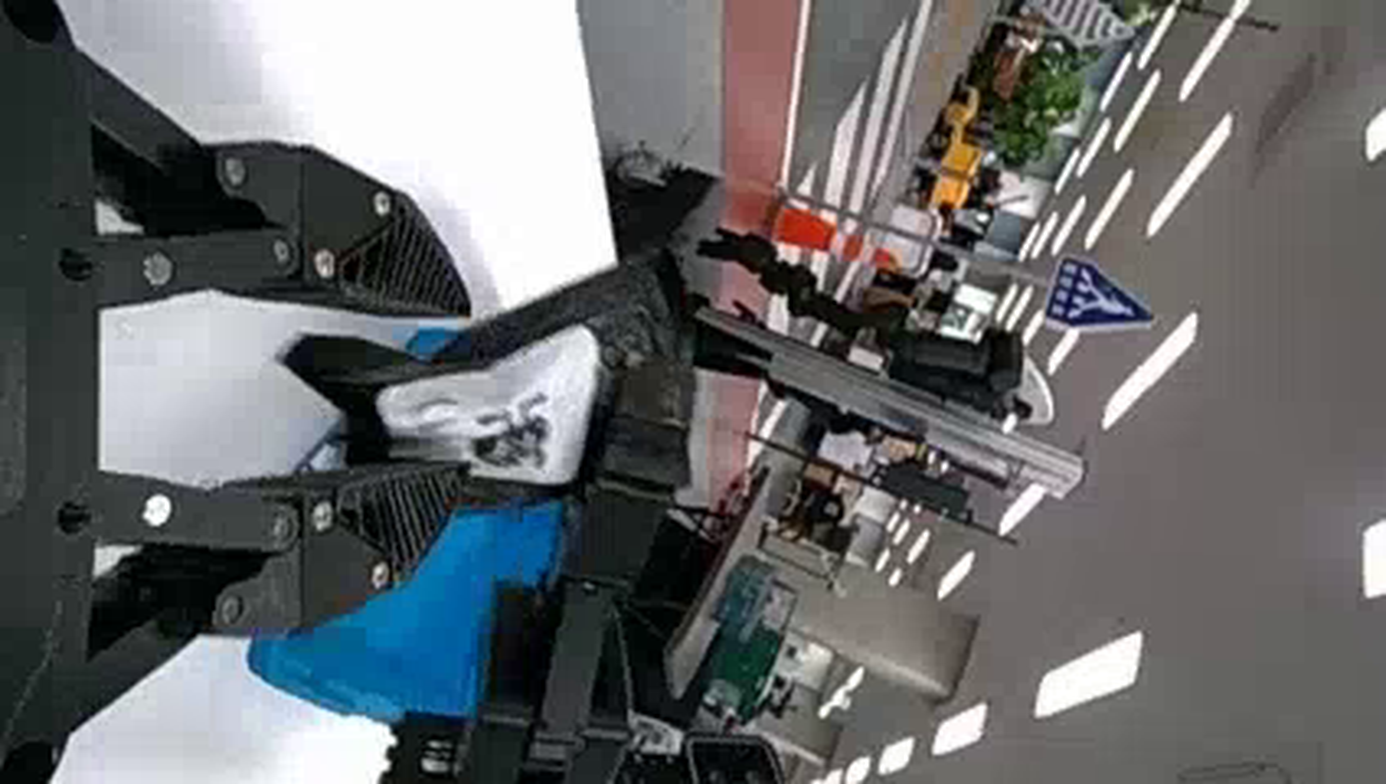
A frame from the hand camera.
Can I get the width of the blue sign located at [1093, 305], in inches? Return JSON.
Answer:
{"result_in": 17.1}
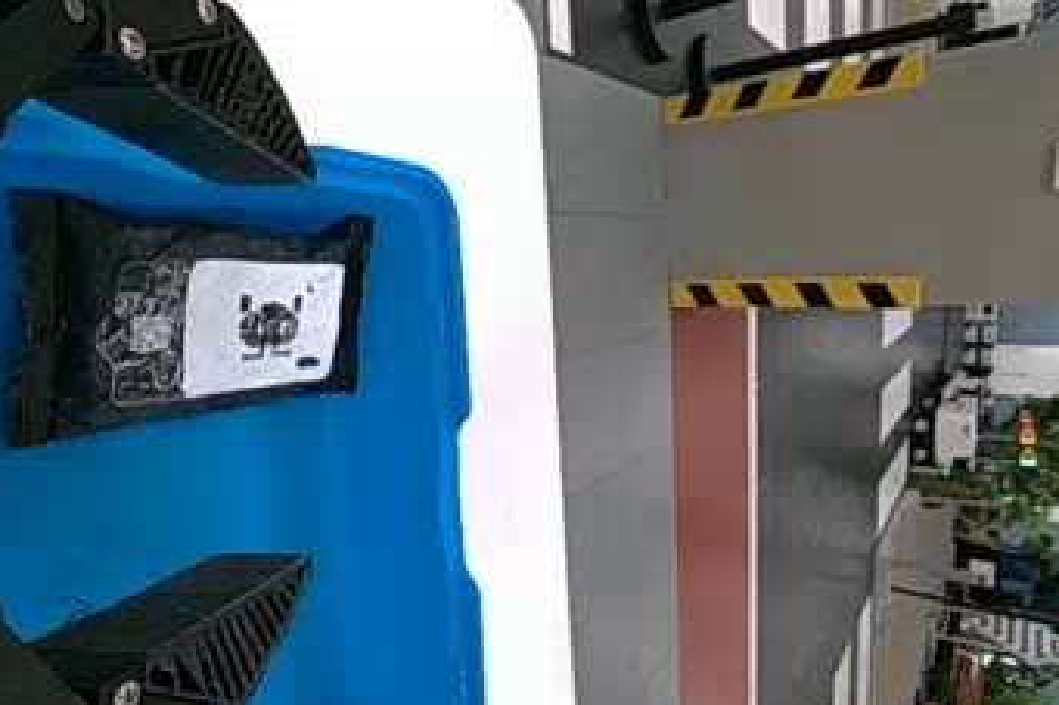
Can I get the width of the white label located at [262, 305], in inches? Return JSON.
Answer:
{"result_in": 2.5}
